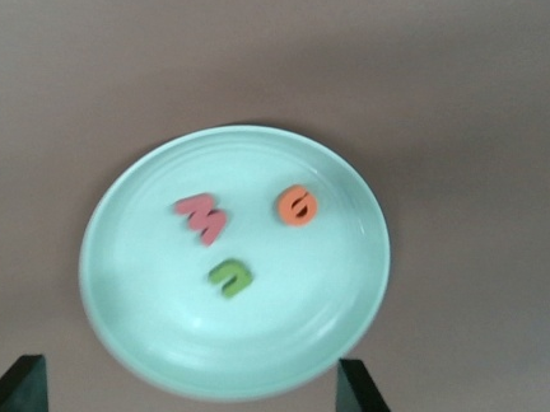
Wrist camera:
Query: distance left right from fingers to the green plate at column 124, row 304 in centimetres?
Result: About 6 cm left, I think.
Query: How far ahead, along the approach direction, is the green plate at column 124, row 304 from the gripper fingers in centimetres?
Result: 17 cm.
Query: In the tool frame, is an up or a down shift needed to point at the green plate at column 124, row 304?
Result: You'd move down.
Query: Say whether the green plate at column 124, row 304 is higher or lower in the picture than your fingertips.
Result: In the picture, the green plate at column 124, row 304 appears higher than the fingertips.
